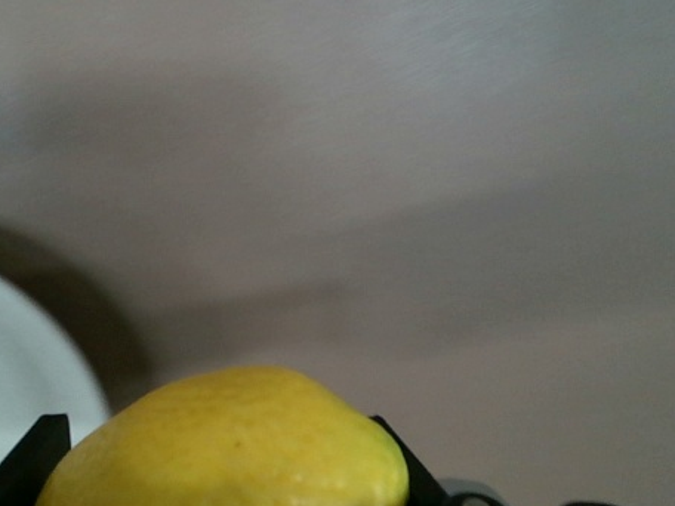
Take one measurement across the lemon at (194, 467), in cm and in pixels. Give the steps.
Actual span: about 7.2 cm
Edges: (56, 467), (404, 467)
Apparent span = 404 - 56 = 348 px
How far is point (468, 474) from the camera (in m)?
0.262
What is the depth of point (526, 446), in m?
0.260
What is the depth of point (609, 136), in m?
0.231
